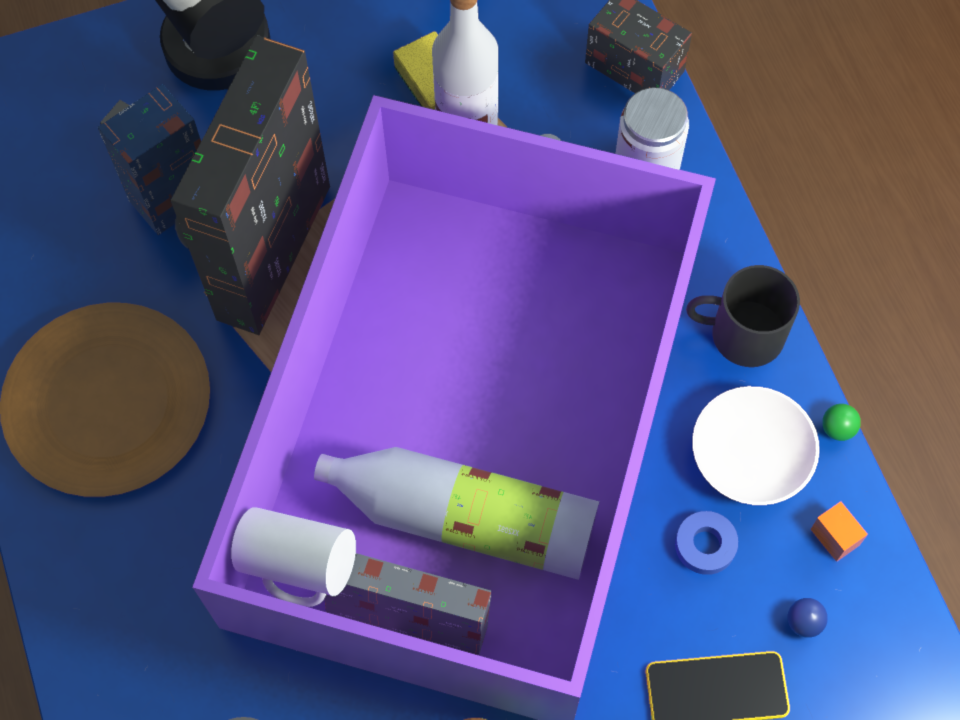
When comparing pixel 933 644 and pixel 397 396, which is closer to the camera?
pixel 933 644

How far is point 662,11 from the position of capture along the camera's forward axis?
294.6cm

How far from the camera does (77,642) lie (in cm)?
173.1

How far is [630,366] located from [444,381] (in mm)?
219

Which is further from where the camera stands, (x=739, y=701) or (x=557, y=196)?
(x=557, y=196)

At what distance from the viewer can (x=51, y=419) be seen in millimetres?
1830

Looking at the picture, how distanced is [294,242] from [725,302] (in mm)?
514

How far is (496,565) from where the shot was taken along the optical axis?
5.770ft

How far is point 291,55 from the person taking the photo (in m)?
1.68

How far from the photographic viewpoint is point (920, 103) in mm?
2863

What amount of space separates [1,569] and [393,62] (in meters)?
1.09

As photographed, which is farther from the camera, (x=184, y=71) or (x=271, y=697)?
(x=184, y=71)

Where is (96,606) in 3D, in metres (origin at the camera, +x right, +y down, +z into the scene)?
(-0.424, 0.273, 1.746)

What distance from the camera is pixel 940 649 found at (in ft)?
5.65

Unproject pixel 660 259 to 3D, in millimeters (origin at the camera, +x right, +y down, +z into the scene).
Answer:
(218, -121, 1908)

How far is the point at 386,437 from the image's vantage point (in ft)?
5.97

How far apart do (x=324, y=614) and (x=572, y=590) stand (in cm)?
31.3

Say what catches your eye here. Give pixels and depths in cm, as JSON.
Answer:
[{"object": "jar", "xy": [654, 128], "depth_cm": 185.3}, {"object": "phone", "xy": [718, 688], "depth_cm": 169.8}]
